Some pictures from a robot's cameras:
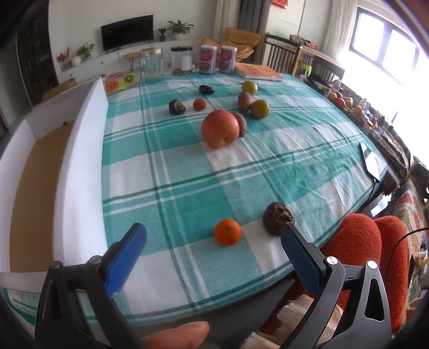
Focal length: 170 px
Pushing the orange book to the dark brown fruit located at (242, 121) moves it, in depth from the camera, closer
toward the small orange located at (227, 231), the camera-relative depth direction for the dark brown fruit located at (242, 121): closer
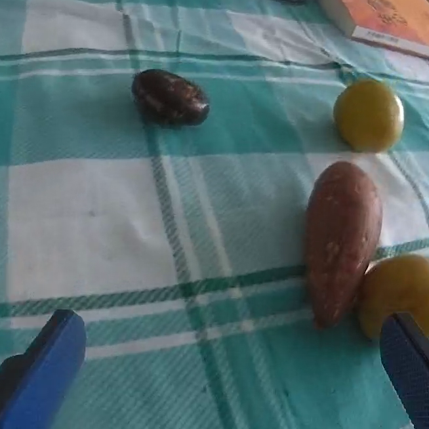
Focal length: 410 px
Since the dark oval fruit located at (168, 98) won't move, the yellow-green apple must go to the left in the image to meet it.
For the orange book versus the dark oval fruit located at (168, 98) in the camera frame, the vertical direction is up.
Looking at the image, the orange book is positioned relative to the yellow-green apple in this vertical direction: up.
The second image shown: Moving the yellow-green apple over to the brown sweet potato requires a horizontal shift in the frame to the left.
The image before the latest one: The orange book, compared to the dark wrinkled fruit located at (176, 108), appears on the right side in the image.
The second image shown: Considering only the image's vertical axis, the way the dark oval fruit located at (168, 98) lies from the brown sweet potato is up.
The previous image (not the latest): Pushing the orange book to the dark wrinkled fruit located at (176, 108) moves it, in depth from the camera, closer
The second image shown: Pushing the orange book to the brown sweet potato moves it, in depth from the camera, closer
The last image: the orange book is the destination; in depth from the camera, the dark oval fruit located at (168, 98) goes farther
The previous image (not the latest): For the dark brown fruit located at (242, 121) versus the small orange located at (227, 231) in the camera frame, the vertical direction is up.
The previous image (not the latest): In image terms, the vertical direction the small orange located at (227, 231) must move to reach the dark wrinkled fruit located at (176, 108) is up.
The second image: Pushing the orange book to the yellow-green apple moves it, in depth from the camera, closer
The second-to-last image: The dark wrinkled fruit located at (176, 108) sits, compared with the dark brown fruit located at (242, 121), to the left in the photo.
